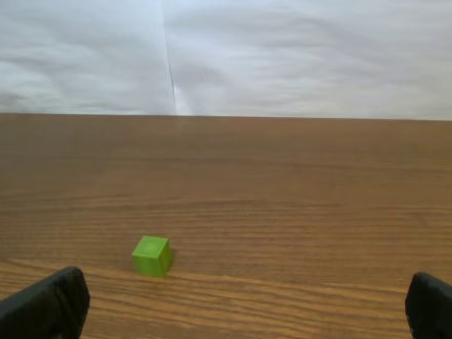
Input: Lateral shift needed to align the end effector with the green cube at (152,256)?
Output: 9.1 centimetres to the left
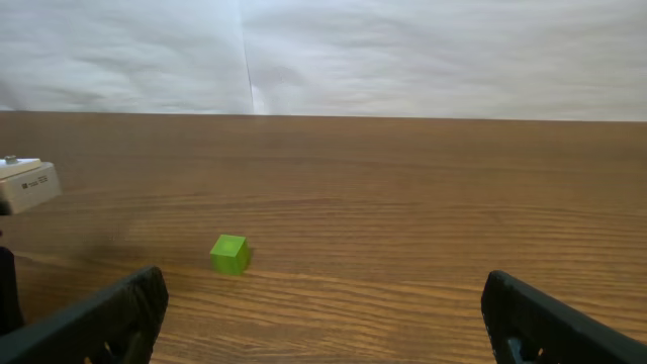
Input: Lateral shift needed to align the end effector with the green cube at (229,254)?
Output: 9.1 centimetres to the left
